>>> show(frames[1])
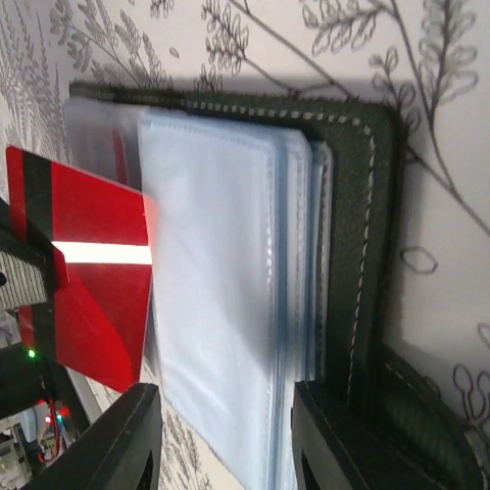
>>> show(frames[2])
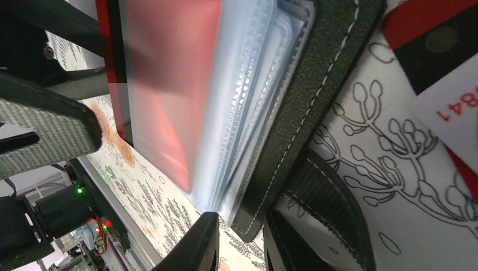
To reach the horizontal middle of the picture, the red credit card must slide left.
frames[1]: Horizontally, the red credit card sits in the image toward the left.
